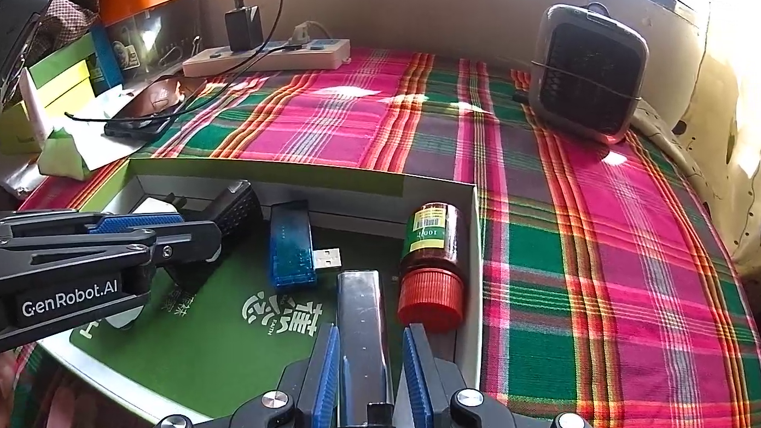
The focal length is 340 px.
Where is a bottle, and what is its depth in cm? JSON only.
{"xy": [435, 247], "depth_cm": 14.3}
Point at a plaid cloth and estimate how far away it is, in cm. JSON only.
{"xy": [617, 316], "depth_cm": 15.0}
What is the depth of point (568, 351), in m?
0.141
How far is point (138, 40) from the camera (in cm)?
41.4
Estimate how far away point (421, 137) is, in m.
0.268
